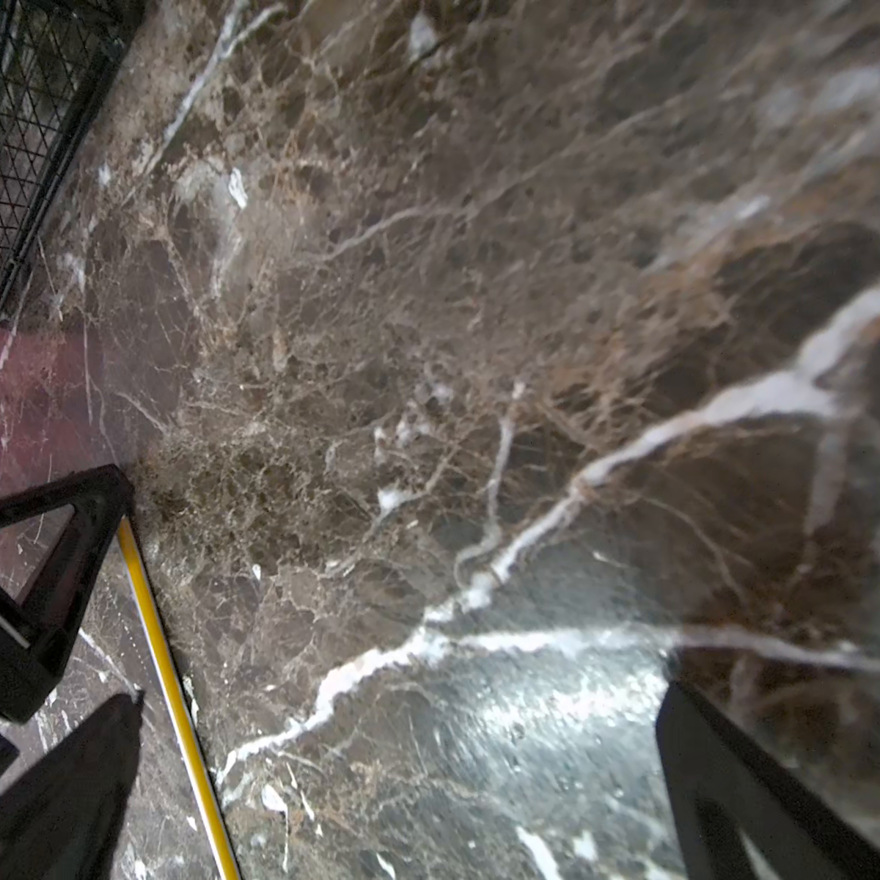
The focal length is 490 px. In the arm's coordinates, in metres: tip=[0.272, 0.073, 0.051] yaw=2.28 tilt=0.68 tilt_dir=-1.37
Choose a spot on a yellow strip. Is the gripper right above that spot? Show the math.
Yellow strip: pixel (204, 796)
Where the gripper would land: (487, 629)
Gap right in the picture ≈ -0.128 m
Gap up in the picture ≈ -0.114 m
Picture right, in the arm's axes = (cos(yaw), sin(yaw)) = (cos(2.28), sin(2.28)) = (-0.651, 0.759)
Picture up, in the arm's axes = (-sin(yaw), cos(yaw)) = (-0.759, -0.651)
Move = gap right × picture right + gap up × picture up = -0.128 × (-0.651, 0.759) + (-0.114) × (-0.759, -0.651) = (0.170, -0.023) m
New position = tip + move = (0.272, 0.073) + (0.170, -0.023) = (0.442, 0.050) m
Distance to move = √(0.170² + (-0.023)²) = 0.172 m
Lined up (within 0.02 m)? 0.172 ≥ 0.02, so no
